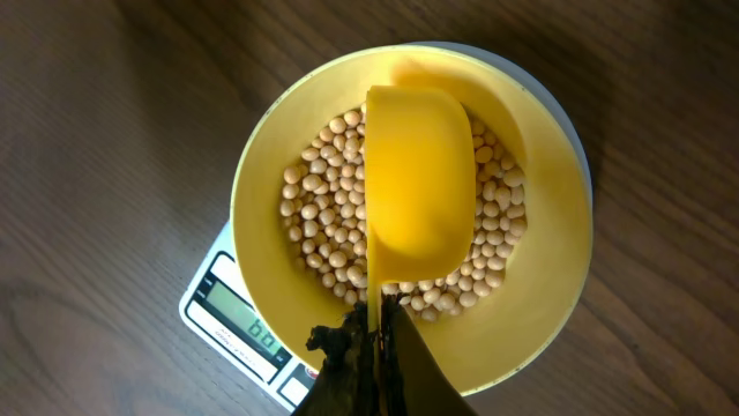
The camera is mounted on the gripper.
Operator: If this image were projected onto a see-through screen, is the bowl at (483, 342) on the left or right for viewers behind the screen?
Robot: left
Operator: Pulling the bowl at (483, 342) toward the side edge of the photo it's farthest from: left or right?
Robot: left
